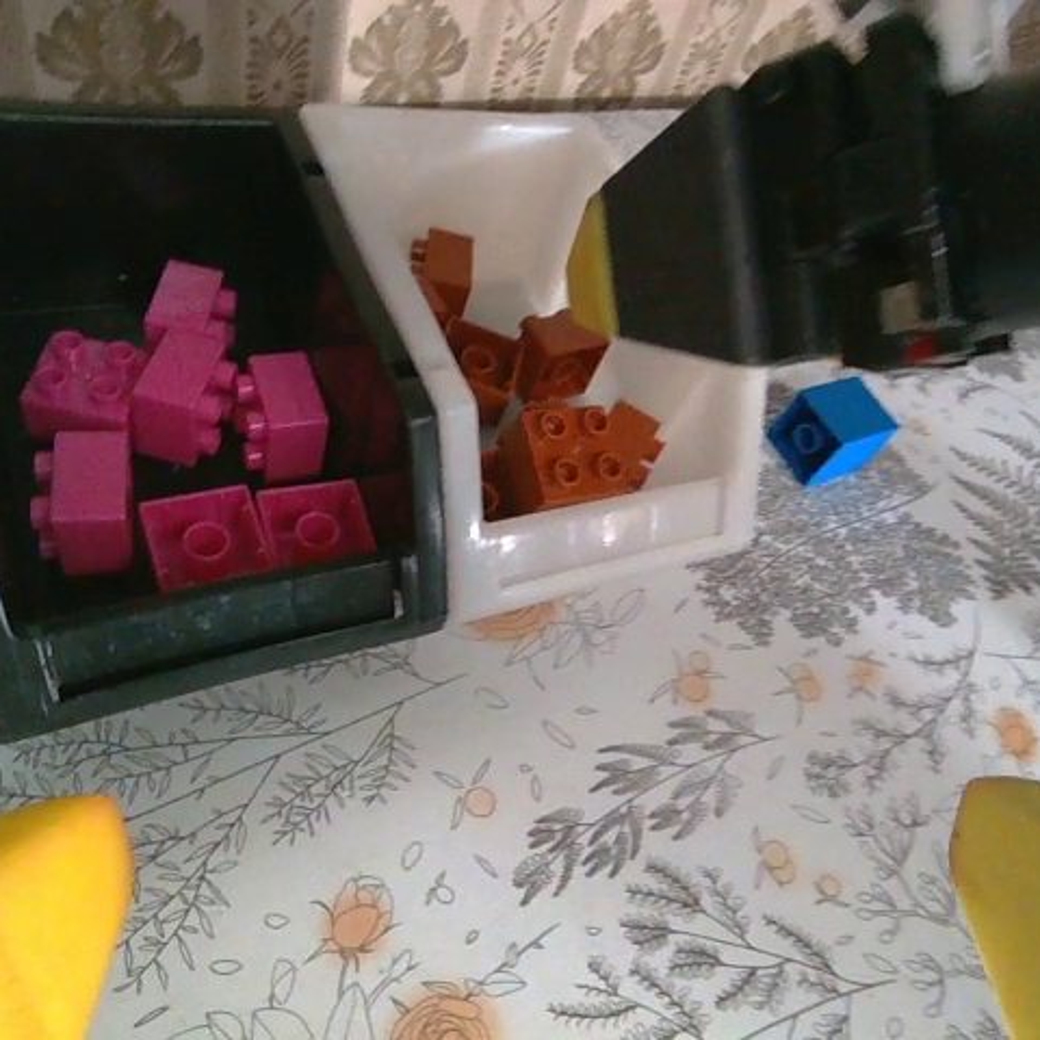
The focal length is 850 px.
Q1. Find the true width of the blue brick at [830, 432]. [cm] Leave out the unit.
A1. 4.6

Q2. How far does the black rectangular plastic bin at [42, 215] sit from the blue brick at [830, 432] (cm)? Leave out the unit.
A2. 30.4

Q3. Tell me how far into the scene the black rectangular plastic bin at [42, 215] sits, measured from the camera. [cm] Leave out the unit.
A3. 27.2

